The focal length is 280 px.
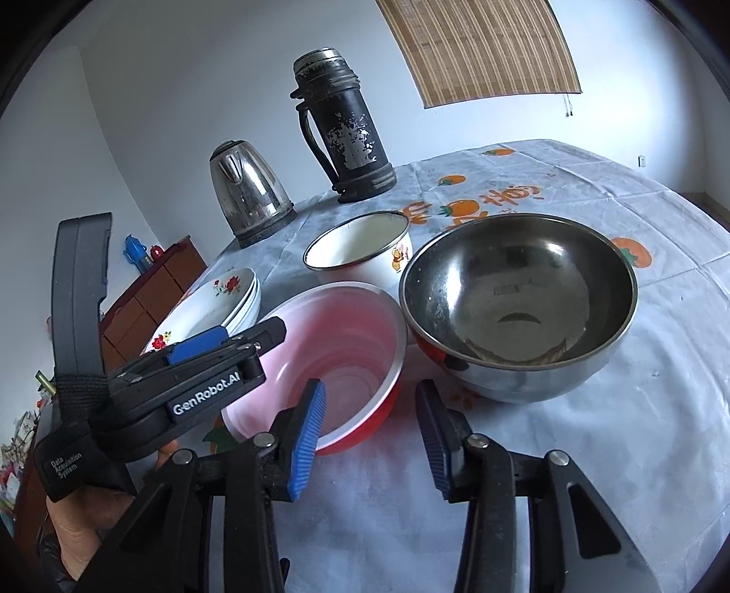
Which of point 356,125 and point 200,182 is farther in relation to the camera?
point 200,182

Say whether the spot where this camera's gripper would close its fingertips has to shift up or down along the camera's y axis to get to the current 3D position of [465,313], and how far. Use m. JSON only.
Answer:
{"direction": "up", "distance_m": 0.037}

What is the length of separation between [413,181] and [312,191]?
147.4 centimetres

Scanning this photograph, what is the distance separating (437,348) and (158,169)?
2.69 meters

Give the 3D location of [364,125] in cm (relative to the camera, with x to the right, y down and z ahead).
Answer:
(-0.6, -35.6, 44.2)

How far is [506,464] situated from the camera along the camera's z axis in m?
0.06

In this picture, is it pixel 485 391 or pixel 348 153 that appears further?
pixel 348 153

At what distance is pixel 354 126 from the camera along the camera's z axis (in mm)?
435

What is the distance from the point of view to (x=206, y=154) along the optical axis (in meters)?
1.60

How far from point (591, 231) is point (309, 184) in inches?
75.38

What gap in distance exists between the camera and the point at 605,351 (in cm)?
7.6

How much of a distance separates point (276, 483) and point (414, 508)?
0.277 feet

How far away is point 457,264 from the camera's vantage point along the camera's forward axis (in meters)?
0.17

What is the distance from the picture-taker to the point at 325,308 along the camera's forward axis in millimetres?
189

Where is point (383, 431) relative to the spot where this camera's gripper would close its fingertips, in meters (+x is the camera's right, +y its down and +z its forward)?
(0.008, 0.031, 0.022)

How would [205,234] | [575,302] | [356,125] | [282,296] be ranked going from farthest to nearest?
1. [205,234]
2. [356,125]
3. [282,296]
4. [575,302]

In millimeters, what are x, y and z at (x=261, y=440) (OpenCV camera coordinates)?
(-33, 39, 76)

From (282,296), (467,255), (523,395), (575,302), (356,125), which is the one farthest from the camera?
(356,125)

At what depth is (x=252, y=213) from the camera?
0.56 meters

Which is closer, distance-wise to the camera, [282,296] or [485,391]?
[485,391]

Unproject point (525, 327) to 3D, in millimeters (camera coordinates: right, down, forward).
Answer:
(92, 8, 146)

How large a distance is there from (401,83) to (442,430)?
1876 millimetres

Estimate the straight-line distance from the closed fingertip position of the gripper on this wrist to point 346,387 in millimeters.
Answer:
52

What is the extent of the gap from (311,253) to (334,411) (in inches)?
6.49

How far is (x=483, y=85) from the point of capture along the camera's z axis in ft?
3.95

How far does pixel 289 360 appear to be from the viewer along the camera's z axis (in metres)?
0.19

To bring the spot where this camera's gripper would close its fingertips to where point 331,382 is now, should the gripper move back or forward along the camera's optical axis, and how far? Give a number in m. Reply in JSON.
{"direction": "forward", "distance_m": 0.057}
